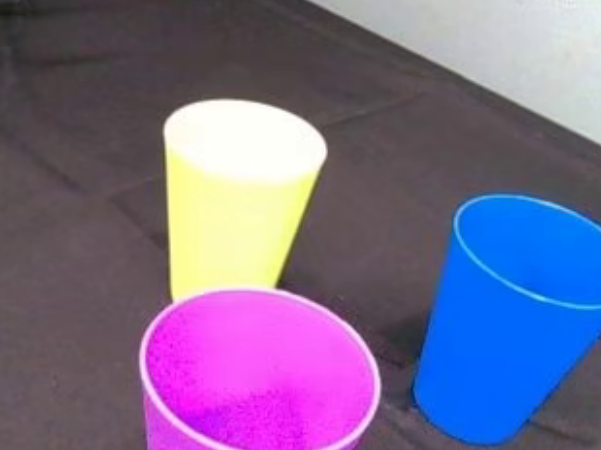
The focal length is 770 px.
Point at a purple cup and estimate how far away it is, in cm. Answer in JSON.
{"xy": [262, 385], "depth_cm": 24.6}
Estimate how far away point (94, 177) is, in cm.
41.6
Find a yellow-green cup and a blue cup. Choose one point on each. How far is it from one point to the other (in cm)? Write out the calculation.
Yellow-green cup: pixel (227, 239), depth ≈ 29.4 cm
Blue cup: pixel (524, 330), depth ≈ 24.9 cm
Offset across the image ≈ 10.1 cm
Depth offset = 29.4 - 24.9 = 4.5 cm
Total distance = √(offset across the image² + depth offset²) = √(10.1² + 4.5²) = 11.1 cm
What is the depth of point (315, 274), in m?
0.371
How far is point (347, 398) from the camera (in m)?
0.218
